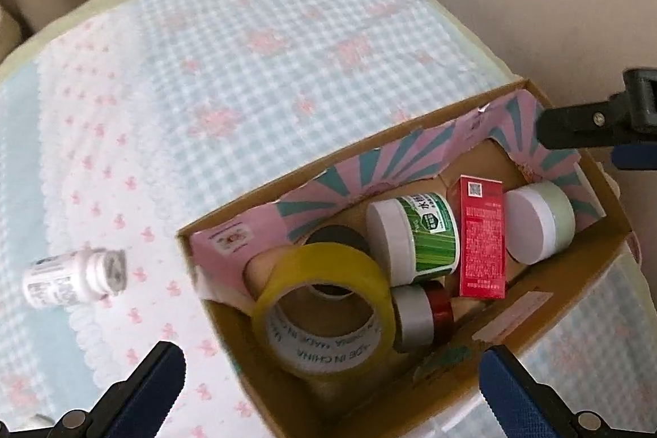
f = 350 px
front-most of the yellow tape roll seen at <309, 356>, the soft woven cloth seen at <259, 62>:
the yellow tape roll
the red carton seen at <476, 200> distance to camera:
27.1 cm
grip width for the yellow tape roll seen at <309, 356>:
9.1 cm
